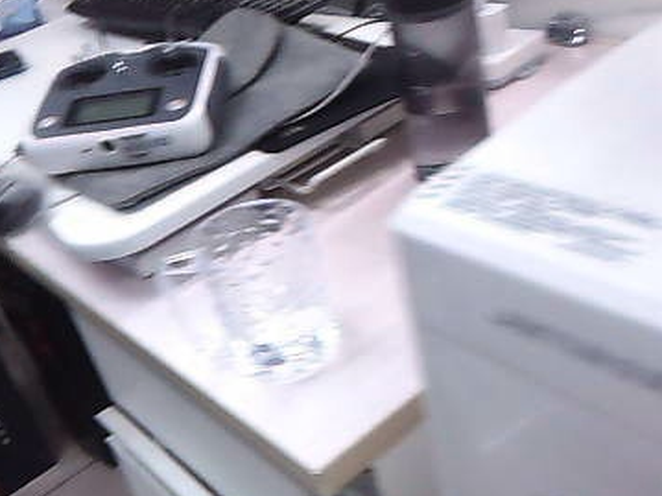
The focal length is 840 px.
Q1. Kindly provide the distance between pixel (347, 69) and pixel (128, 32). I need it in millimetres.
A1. The distance is about 416 mm.

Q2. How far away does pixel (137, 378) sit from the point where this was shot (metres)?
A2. Approximately 0.727 m.

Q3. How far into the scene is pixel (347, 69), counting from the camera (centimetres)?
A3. I'd say 78.0 cm.

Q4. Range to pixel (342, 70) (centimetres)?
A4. Close to 77.8 cm.

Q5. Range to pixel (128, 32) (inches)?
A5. Close to 42.2 in.

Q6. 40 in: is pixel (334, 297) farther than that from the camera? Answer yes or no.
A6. no

